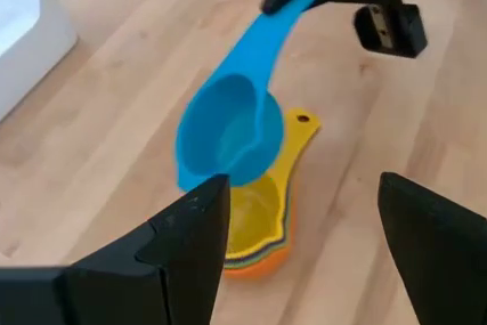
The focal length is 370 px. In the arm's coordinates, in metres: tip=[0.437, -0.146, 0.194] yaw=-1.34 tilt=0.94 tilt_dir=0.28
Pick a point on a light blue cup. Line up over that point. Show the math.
Light blue cup: at (230, 136)
Spot straight below the gripper: (306, 304)
Gap right in the picture ≈ -0.041 m
Gap up in the picture ≈ 0.075 m
Picture right, in the arm's axes = (cos(yaw), sin(yaw)) = (cos(-1.34), sin(-1.34)) = (0.229, -0.973)
Picture up, in the arm's axes = (-sin(yaw), cos(yaw)) = (0.973, 0.229)
Move = gap right * picture right + gap up * picture up = -0.041 * (0.229, -0.973) + 0.075 * (0.973, 0.229) = (0.064, 0.057) m
New position = tip + move = (0.437, -0.146) + (0.064, 0.057) = (0.501, -0.089) m
Distance to move = sqrt(0.064^2 + 0.057^2) = 0.086 m
Lined up before moving (within 0.02 m)? 0.086 >= 0.02, so no
